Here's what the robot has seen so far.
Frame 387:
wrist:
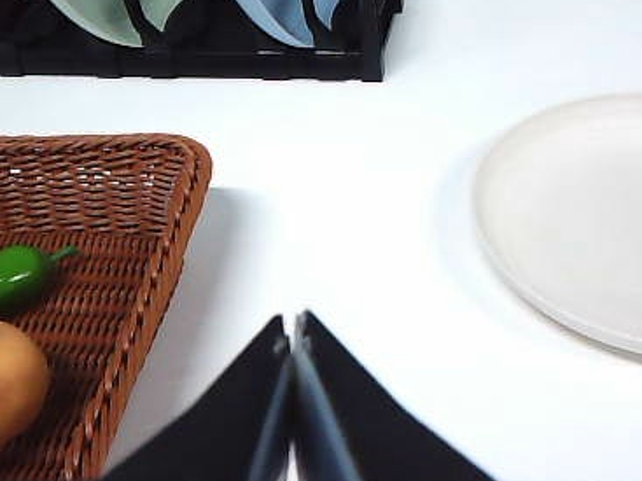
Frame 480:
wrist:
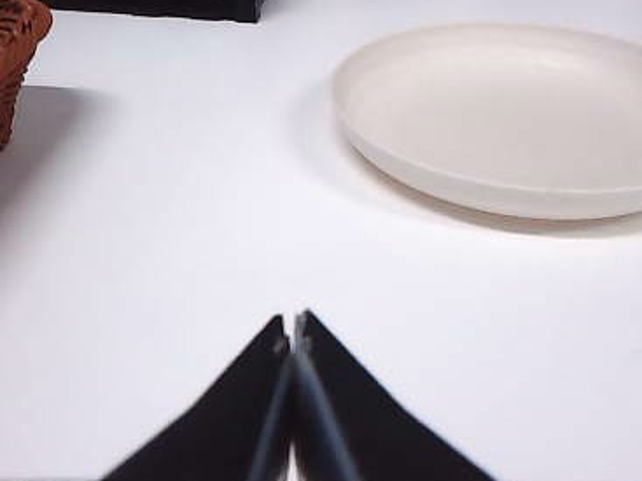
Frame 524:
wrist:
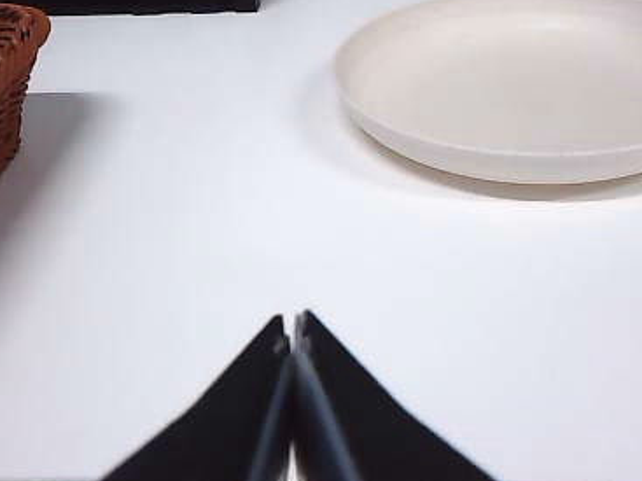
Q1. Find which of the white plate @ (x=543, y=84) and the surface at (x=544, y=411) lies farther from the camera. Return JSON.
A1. {"result": "white plate @ (x=543, y=84)"}

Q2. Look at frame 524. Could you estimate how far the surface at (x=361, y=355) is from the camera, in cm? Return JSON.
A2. {"result_cm": 28.0}

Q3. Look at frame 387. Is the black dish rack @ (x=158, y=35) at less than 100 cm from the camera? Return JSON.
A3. {"result": true}

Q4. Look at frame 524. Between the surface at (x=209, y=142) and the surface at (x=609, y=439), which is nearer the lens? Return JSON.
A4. {"result": "surface at (x=609, y=439)"}

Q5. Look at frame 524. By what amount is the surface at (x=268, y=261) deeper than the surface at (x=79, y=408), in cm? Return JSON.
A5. {"result_cm": 5.6}

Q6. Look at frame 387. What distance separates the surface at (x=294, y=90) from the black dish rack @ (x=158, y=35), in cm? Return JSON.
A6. {"result_cm": 12.3}

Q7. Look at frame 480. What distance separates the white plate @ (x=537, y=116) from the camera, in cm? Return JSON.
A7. {"result_cm": 43.0}

